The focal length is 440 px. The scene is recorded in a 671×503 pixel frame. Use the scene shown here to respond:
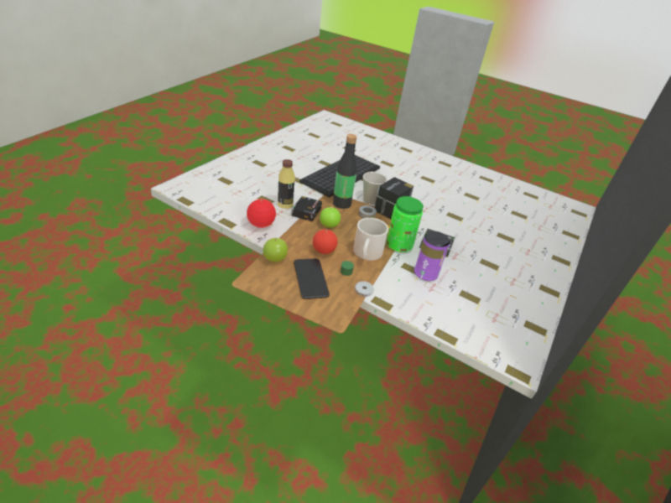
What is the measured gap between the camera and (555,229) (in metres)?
1.449

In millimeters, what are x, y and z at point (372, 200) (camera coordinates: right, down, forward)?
(120, -163, 1427)

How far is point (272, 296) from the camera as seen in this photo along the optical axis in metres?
1.061

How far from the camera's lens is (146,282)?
1906 millimetres

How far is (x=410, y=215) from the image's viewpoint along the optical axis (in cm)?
117.4

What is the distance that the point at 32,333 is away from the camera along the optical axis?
5.368 feet

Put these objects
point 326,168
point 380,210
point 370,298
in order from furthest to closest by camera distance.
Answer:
point 326,168, point 380,210, point 370,298

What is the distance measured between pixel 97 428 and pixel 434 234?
1.188 meters

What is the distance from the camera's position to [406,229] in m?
1.197

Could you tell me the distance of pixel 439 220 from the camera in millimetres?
1412

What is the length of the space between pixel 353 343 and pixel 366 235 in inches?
28.84

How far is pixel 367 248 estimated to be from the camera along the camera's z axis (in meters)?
1.187

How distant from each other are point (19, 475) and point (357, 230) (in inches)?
46.42

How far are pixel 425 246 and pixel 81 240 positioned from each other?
66.96 inches

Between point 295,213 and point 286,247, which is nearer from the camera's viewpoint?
point 286,247

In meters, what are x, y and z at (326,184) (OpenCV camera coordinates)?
(-0.029, -0.224, 1.475)

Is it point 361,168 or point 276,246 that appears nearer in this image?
point 276,246
